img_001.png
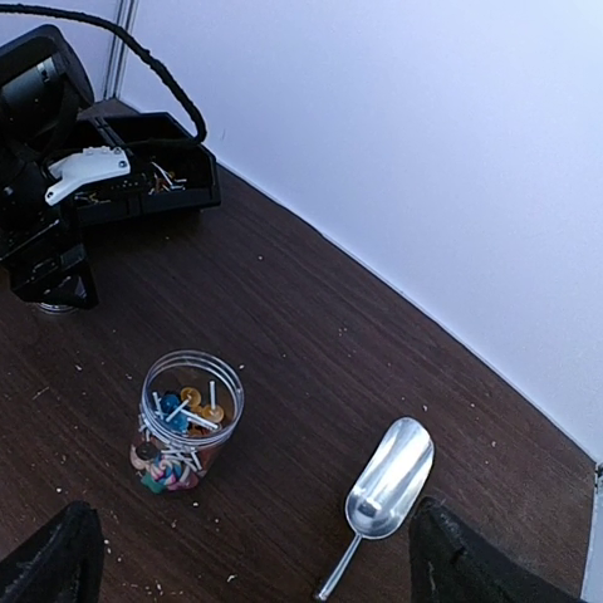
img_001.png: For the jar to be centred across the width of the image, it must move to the right.
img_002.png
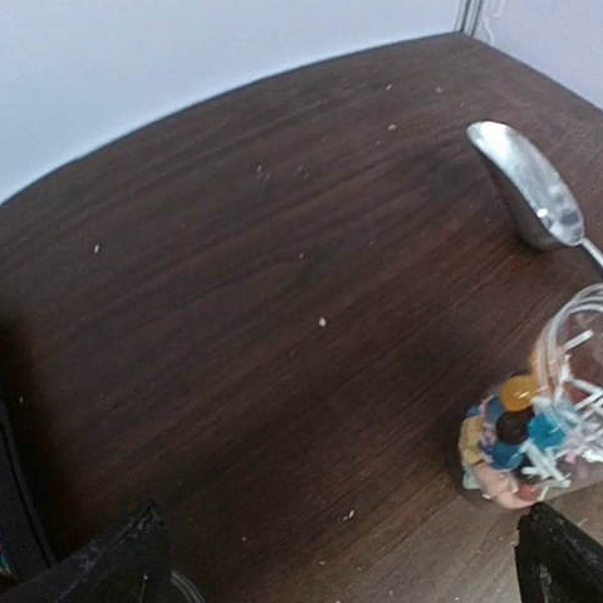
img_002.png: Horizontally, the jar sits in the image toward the right.
